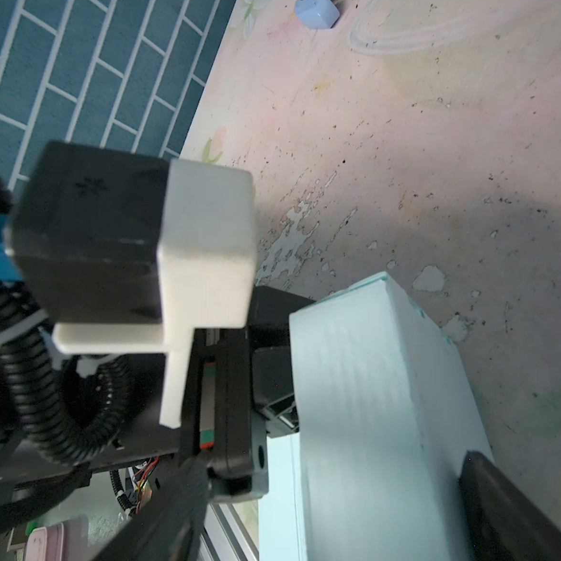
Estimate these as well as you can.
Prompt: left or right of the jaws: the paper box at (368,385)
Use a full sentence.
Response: With respect to the fingers, the paper box at (368,385) is located on the right.

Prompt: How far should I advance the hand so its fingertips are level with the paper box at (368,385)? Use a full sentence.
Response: Looking down the gripper's axis, the fingertips are behind the paper box at (368,385) by 1.3 cm.

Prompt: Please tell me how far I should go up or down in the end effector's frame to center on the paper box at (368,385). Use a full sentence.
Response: To line the gripper up with the paper box at (368,385) in its own frame, it must move 1.9 cm up.

